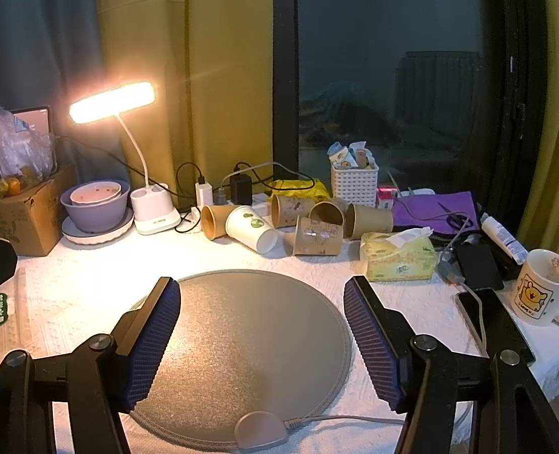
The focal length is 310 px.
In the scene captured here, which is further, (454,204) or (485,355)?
(454,204)

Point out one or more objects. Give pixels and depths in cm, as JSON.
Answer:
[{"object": "white cup", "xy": [252, 227], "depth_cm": 55.5}, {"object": "cardboard box", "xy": [25, 217], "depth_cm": 45.0}, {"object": "tissue pack", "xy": [399, 257], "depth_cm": 46.1}, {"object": "cabled controller", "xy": [261, 431], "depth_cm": 25.5}, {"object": "white basket", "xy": [354, 182], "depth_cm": 65.0}, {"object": "purple bowl", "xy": [95, 207], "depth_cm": 54.4}]

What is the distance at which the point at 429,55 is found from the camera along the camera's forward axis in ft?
2.540

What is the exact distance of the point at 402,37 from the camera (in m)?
0.724

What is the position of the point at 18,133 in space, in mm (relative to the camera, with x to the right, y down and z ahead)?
(-576, -192, 479)

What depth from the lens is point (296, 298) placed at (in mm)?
454

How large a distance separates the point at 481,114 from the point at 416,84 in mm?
343

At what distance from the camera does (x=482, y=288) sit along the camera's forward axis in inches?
16.42

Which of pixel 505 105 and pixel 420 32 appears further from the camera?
pixel 505 105

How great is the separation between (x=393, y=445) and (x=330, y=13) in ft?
2.815

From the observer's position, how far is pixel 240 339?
0.380 m

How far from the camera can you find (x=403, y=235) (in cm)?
47.0

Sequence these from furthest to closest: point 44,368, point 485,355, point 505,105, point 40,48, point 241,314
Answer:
1. point 505,105
2. point 40,48
3. point 241,314
4. point 485,355
5. point 44,368

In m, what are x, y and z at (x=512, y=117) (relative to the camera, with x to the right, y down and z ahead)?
(0.826, -0.356, 0.805)

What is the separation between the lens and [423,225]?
1.909 feet

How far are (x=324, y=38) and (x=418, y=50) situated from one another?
33.0 cm

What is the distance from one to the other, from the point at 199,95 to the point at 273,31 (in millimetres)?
205

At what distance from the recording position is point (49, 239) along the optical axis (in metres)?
0.520
